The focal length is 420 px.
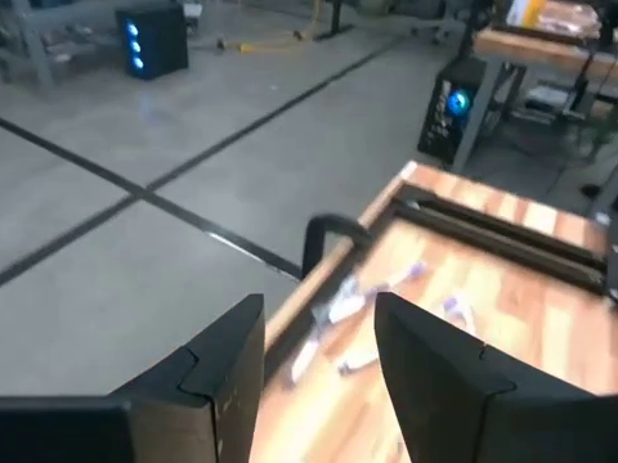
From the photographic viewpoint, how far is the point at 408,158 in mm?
2600

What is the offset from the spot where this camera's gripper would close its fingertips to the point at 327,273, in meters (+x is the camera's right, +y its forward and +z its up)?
(0.020, 0.451, -0.036)

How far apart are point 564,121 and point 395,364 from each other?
3.026m

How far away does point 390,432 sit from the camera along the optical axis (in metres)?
0.416

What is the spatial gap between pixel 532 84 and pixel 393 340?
3.472 m

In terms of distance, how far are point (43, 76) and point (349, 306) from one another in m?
3.362

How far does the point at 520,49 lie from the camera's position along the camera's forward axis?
5.166 feet

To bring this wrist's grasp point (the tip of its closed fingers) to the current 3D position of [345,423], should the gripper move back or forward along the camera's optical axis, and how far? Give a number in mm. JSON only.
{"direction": "forward", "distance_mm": 309}

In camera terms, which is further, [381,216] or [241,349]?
[381,216]

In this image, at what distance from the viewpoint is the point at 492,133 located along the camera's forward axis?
2.486 m

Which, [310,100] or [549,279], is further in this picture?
[310,100]

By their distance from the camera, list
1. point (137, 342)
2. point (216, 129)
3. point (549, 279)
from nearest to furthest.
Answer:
point (549, 279) < point (137, 342) < point (216, 129)

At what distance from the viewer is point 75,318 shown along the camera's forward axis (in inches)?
60.19

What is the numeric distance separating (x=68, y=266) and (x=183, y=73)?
2.322 m

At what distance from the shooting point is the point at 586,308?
56.9cm

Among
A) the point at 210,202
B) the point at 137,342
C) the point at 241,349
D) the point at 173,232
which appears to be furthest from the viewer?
the point at 210,202

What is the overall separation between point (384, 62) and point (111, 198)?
2.911 metres

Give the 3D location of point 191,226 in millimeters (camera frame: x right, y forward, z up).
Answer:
(-565, 1971, 21)

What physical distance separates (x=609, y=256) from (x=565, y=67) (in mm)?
1190

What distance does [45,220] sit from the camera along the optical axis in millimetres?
1957

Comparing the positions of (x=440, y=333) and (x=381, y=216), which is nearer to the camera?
(x=440, y=333)

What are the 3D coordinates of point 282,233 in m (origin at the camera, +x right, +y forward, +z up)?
(-0.128, 1.980, -0.010)

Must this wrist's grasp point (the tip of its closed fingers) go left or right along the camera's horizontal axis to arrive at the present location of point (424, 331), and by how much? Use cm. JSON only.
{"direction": "right", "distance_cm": 1.8}

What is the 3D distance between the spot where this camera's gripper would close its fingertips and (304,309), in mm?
406

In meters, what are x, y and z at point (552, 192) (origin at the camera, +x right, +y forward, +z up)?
(1.192, 2.095, 0.192)

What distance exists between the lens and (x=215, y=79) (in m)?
3.443

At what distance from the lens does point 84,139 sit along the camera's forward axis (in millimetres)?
2565
